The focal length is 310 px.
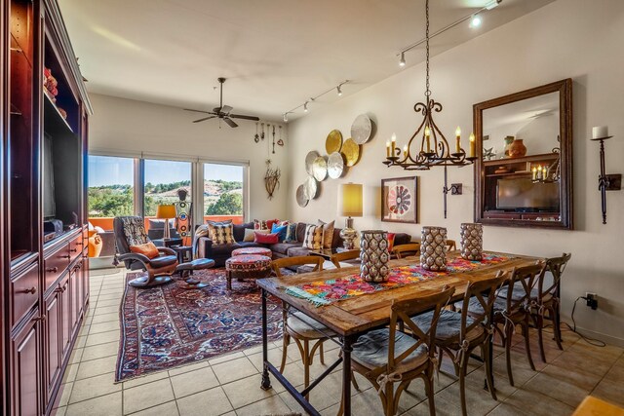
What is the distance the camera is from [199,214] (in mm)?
6746

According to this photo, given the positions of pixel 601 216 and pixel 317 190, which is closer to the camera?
pixel 601 216

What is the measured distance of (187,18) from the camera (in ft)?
10.6

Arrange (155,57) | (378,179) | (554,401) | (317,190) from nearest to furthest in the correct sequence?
(554,401) < (155,57) < (378,179) < (317,190)

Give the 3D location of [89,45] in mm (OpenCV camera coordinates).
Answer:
(-2749, -2009, 3773)

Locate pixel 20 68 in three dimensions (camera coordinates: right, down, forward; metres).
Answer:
(-1.44, -0.69, 1.51)

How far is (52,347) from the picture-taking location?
1878 mm

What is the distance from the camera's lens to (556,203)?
9.86 feet

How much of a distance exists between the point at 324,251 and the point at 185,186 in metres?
3.61

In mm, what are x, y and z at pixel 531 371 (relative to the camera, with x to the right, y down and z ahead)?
(1631, 1215, 2270)

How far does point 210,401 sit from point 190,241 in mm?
5119

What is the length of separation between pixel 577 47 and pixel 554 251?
1954mm

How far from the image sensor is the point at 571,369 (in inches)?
90.4

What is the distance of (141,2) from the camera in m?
2.98

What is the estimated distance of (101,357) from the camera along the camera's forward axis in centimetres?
253

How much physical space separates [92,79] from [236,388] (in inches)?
206

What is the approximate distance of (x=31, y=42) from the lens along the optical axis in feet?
5.09

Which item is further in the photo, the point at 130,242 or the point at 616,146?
the point at 130,242

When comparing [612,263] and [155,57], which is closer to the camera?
[612,263]

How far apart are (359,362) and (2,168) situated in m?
1.74

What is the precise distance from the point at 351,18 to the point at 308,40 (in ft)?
2.13

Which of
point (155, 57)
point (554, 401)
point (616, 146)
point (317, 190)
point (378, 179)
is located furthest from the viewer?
point (317, 190)

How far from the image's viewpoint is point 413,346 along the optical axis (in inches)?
59.2
